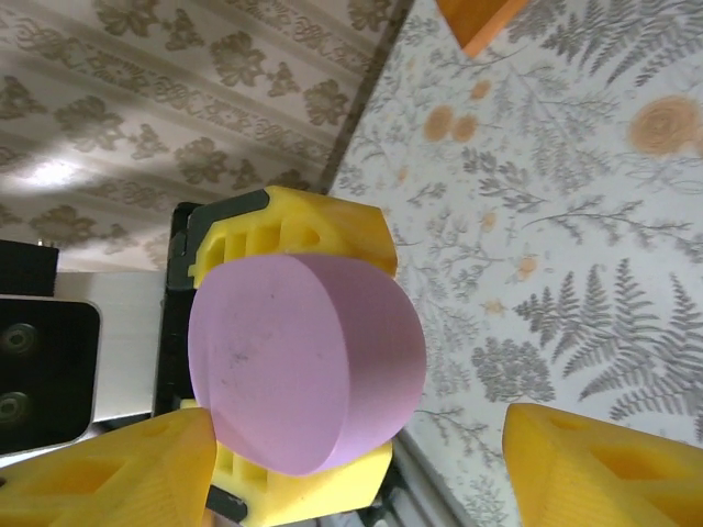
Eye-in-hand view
Can you see whether the spot at (212, 464) or the spot at (51, 469) is farther from the camera? Answer: spot at (212, 464)
From where this photo was taken, how far away is the spot at (305, 355) (centimetres)? Answer: 6.9
What depth does the camera see the spot at (185, 463) at (centimetres)? Answer: 7.8
Estimate, in the real 3D scene, the distance from the spot at (212, 464) to the spot at (303, 495). (in centimetres) Answer: 2.1
